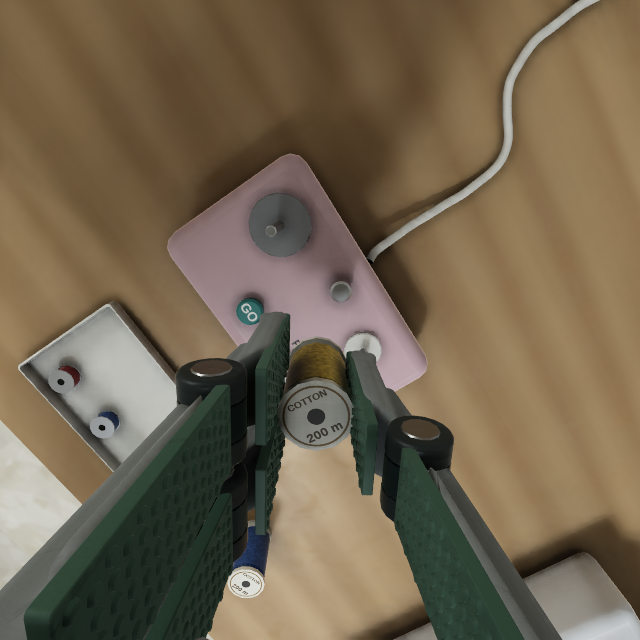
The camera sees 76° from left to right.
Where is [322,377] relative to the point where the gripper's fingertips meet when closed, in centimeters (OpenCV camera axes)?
(0.2, -0.9, -0.8)

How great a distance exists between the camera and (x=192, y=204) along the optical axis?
311 millimetres

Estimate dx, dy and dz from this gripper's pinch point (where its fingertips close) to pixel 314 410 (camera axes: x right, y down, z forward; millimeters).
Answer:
(-1, 3, -11)

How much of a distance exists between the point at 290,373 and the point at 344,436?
0.120ft

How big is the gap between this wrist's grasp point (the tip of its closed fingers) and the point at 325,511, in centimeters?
26.2

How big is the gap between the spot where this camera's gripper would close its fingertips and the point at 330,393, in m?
0.015

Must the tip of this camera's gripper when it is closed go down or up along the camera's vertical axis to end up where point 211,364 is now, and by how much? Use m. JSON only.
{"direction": "up", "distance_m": 0.019}

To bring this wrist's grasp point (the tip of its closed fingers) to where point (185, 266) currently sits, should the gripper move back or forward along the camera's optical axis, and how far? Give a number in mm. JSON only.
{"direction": "forward", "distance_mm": 97}

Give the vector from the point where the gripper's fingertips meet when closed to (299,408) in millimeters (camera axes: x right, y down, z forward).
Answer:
(-7, 2, -11)

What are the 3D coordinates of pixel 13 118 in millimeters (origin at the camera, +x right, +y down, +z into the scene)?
(-220, -144, 294)

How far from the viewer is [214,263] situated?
26.8 centimetres

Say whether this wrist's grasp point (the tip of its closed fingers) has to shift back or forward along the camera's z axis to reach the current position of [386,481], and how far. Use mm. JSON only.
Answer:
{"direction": "back", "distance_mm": 50}

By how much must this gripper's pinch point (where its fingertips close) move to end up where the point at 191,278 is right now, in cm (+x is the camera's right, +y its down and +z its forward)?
(-8.4, -6.0, 10.0)

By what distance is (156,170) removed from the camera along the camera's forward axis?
30.4 cm

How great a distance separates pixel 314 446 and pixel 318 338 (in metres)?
0.060

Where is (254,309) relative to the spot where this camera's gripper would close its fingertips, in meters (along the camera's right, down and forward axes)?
(-0.041, -0.039, 0.096)

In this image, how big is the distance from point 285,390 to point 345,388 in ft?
0.083

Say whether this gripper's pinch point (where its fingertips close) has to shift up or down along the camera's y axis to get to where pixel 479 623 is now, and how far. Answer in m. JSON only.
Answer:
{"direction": "down", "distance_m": 0.020}

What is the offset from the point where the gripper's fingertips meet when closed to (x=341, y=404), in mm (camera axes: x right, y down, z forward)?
(10, 1, -12)

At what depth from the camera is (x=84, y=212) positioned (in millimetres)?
312
